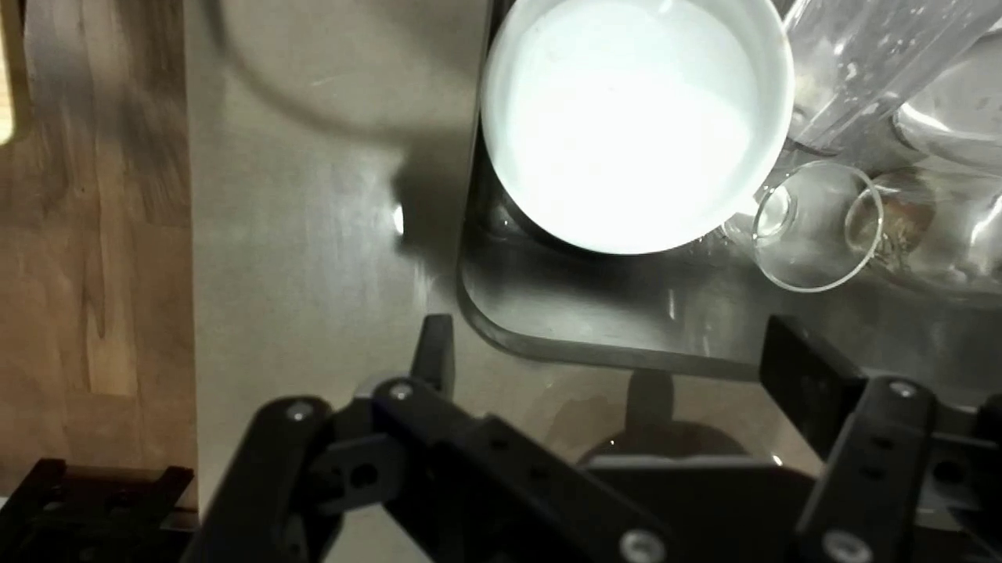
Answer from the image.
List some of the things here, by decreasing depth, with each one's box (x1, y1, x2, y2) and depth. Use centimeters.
- clear drinking glass: [723, 161, 884, 292]; 39.7 cm
- clear drinking glass: [870, 168, 1002, 304]; 37.6 cm
- clear drinking glass: [893, 31, 1002, 174]; 33.4 cm
- metal tray: [459, 124, 1002, 403]; 33.2 cm
- white bowl: [481, 0, 794, 254]; 31.2 cm
- clear drinking glass: [785, 0, 1002, 154]; 29.4 cm

